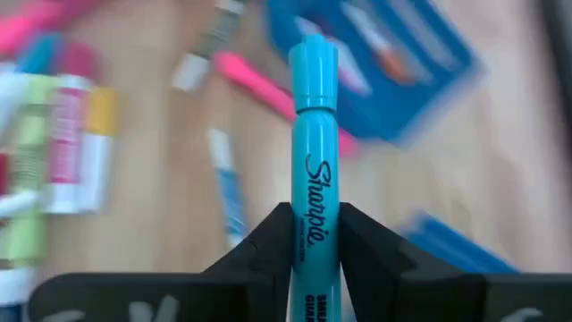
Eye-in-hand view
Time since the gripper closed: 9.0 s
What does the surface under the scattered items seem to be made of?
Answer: It seems to be made of wood.
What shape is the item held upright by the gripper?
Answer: Long, thin cylinder
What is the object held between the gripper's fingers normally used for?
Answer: Writing or highlighting
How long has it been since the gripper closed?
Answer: 9.0 s
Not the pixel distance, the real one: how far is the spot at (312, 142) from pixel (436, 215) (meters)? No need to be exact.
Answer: A straight line from the spot at (312, 142) to pixel (436, 215) would be 0.21 metres long.
